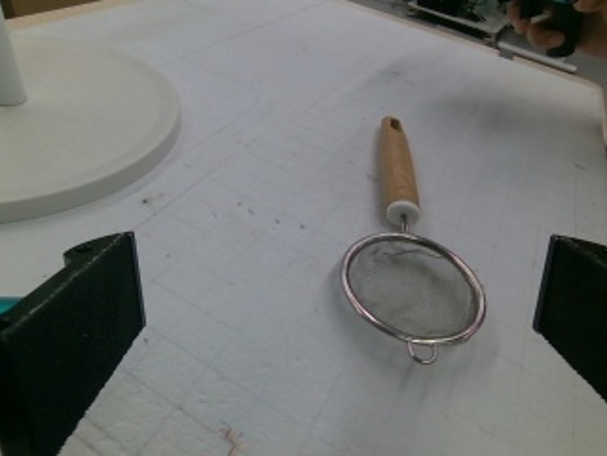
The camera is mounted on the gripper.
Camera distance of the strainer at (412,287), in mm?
about 215 mm
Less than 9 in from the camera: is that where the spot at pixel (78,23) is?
no
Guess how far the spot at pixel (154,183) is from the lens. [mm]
about 240 mm
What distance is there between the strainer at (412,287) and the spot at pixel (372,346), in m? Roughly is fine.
about 0.05 m
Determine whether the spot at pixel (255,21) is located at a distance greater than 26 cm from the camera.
yes
